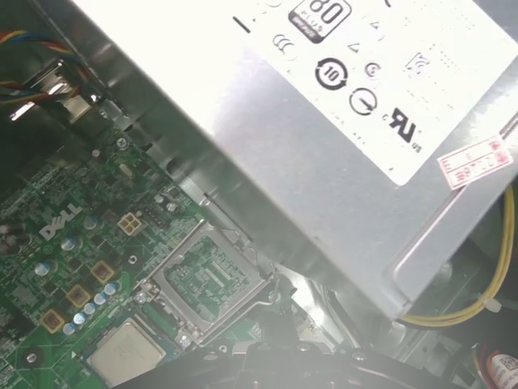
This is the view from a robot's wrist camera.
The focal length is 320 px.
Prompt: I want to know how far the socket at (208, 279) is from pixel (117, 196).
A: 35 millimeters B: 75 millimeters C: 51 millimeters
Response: B

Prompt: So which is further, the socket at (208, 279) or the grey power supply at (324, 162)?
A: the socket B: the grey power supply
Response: A

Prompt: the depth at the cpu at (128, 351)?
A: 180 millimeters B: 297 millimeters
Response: A

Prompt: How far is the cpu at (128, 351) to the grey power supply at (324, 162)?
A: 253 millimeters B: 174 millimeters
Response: B

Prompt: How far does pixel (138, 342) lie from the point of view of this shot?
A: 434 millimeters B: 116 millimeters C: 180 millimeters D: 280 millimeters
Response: C

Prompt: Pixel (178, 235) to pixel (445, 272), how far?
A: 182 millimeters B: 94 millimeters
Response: A

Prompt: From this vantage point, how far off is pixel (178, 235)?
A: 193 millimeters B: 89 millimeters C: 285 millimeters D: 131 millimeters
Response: A

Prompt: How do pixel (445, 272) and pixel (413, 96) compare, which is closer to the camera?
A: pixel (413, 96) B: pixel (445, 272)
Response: A

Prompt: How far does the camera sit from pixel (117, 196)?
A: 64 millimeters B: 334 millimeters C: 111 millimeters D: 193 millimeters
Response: D

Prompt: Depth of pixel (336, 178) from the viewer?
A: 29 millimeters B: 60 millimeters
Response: B

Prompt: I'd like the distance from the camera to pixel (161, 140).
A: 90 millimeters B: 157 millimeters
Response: B

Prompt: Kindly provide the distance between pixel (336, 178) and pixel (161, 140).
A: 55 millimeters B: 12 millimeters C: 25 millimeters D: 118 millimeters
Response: D

